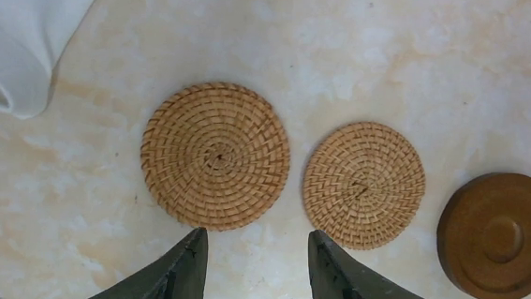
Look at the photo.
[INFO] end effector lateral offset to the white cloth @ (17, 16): 15 centimeters left.
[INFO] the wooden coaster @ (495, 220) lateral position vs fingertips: 20 centimeters right.
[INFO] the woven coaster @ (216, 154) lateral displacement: 3 centimeters left.
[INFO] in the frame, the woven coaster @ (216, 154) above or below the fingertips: Above.
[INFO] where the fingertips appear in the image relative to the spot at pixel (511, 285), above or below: Above.
